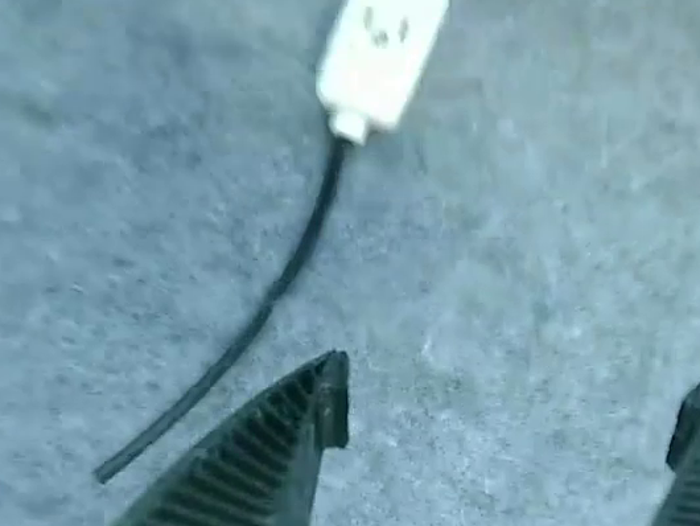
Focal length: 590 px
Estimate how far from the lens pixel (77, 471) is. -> 7.6 in
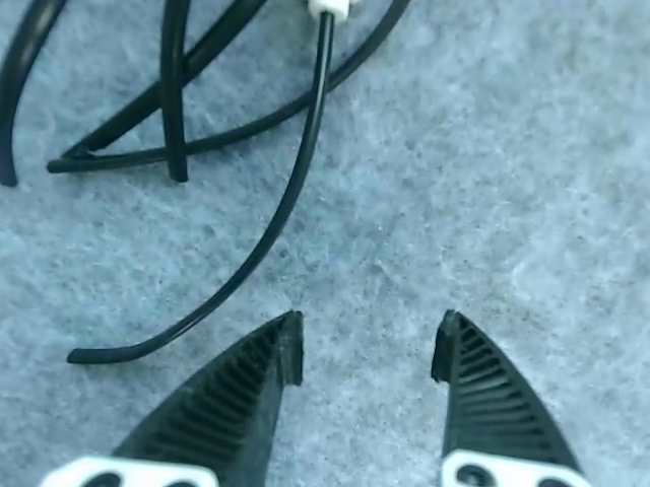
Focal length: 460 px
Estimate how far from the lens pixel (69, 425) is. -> 5.4 in
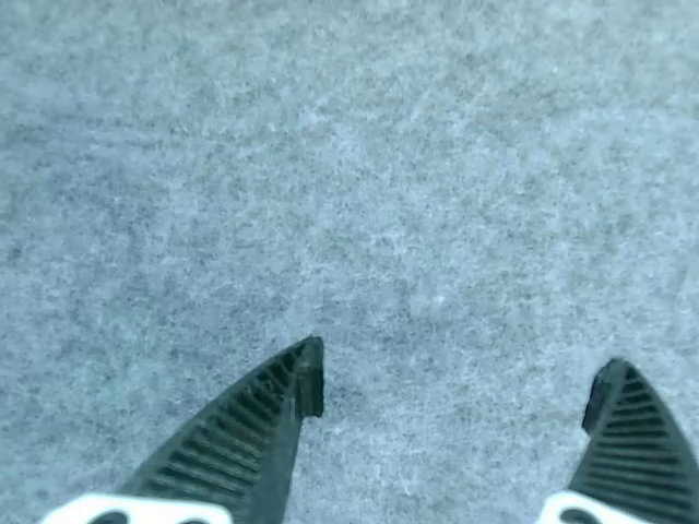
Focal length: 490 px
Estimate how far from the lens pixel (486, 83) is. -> 6.4 in
